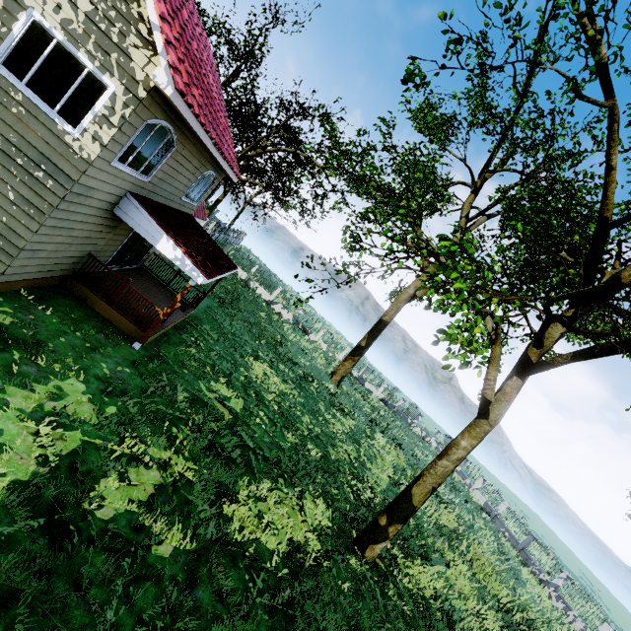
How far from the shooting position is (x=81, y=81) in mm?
6625

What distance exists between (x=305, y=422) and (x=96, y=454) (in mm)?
10160

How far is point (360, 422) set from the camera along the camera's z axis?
72.2 feet

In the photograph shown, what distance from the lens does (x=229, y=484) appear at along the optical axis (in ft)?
26.9

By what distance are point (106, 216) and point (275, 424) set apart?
9262 millimetres

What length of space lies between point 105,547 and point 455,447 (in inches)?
376

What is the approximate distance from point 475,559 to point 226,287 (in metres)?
22.5

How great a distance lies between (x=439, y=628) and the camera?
10062mm

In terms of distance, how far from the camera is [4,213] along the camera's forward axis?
22.8 ft

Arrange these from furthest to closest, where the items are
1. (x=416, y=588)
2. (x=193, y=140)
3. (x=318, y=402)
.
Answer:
(x=318, y=402), (x=416, y=588), (x=193, y=140)

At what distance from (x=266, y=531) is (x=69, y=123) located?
10208 millimetres

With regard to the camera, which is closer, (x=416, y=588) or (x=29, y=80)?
(x=29, y=80)

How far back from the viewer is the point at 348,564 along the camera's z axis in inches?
364

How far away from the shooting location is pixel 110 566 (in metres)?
4.90

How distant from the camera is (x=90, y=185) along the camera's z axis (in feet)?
24.2

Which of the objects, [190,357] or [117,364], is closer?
[117,364]

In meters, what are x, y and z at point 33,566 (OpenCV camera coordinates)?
(-3.80, 3.37, 4.24)

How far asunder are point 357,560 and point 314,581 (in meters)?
2.55

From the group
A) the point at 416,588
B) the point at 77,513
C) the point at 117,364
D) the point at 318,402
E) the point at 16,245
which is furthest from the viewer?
the point at 318,402

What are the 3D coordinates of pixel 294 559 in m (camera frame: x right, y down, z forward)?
(-0.52, 6.03, 7.80)

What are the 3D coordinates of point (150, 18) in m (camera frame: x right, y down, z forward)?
(-3.26, -5.87, 6.23)

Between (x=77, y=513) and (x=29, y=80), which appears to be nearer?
(x=77, y=513)

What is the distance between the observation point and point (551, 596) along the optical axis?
2284 centimetres
